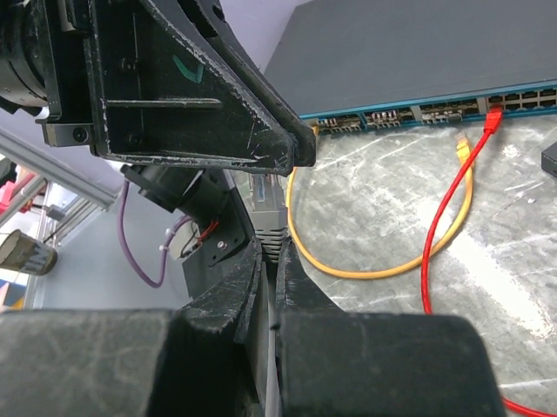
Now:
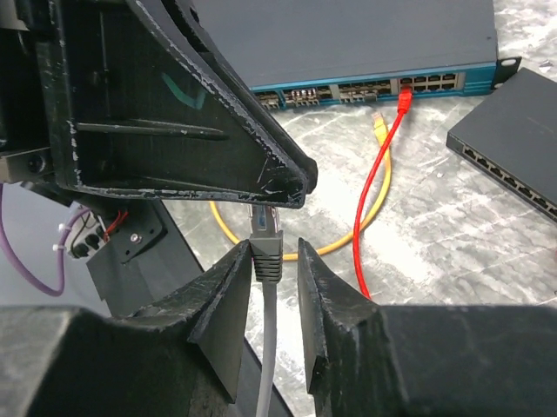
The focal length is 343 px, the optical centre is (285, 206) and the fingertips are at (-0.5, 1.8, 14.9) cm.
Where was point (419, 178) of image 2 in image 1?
[506, 203]
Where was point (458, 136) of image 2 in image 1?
[553, 157]
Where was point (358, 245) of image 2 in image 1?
[427, 269]
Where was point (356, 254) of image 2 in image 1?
[424, 279]
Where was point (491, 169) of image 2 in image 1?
out of view
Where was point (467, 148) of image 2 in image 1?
out of view
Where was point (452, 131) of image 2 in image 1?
[546, 152]
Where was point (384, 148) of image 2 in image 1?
[464, 168]
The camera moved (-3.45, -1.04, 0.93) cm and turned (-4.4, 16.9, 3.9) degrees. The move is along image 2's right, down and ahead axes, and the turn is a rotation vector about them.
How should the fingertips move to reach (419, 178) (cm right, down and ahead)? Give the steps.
Same point in image 1: (506, 203)
Lens distortion: small
Without the rotation = (506, 203) rotated by (4.4, -16.9, -3.9) degrees = (382, 168)
Disparity in x = 382 - 419 = -37 px
Pixels from centre = 382 - 285 = 97 px
Depth = (focal length × move right - pixels from centre × move ahead) / disparity = (343 × (-3.45) - 97 × 0.93) / (-37) = (-1183.35 - 90.21) / (-37) = -1273.56 / (-37) = 34.4 cm
Right of the camera = (x - centre x) × depth / focal length = (419 - 285) × 34.4 / 343 = 13.4 cm
Down from the camera = (y - centre y) × depth / focal length = (178 - 206) × 34.4 / 343 = -2.8 cm
From the fingertips = (right, down, depth) - fingertips = (13.4, -2.8, 34.4) - (-0.5, 1.8, 14.9) = (13.9, -4.6, 19.5) cm
Is that point where the fingertips would close? no
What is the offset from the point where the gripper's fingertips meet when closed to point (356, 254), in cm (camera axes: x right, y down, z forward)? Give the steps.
Same point in image 1: (424, 279)
Lens distortion: small
Without the rotation = (424, 279) rotated by (4.4, -16.9, -3.9) degrees = (318, 242)
Disparity in x = 318 - 356 = -38 px
Pixels from centre = 318 - 285 = 33 px
Depth = (focal length × move right - pixels from centre × move ahead) / disparity = (343 × (-3.45) - 33 × 0.93) / (-38) = (-1183.35 - 30.69) / (-38) = -1214.04 / (-38) = 31.9 cm
Right of the camera = (x - centre x) × depth / focal length = (356 - 285) × 31.9 / 343 = 6.6 cm
Down from the camera = (y - centre y) × depth / focal length = (254 - 206) × 31.9 / 343 = 4.5 cm
From the fingertips = (right, down, depth) - fingertips = (6.6, 4.5, 31.9) - (-0.5, 1.8, 14.9) = (7.1, 2.7, 17.0) cm
Is that point where the fingertips would close? no
